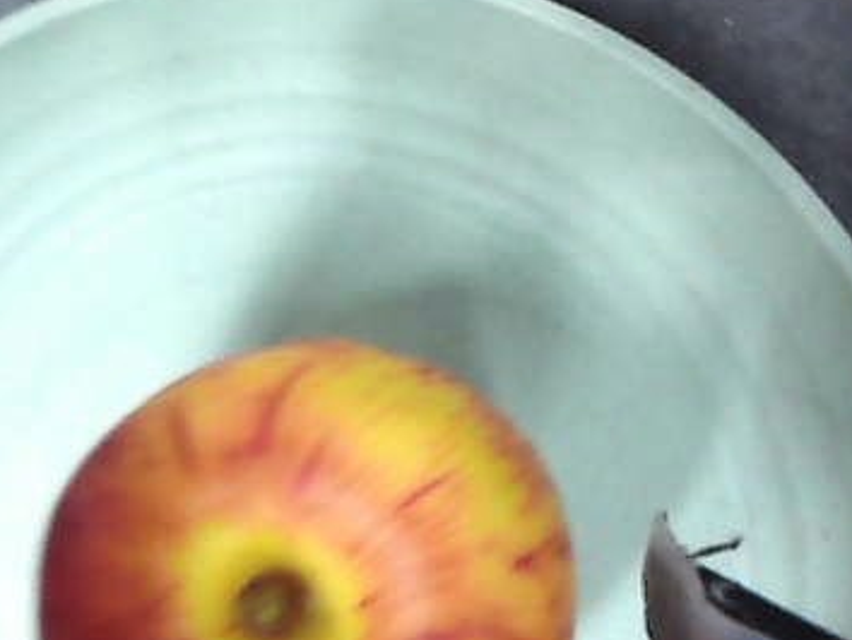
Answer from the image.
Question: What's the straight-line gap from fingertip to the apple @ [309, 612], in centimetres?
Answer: 1

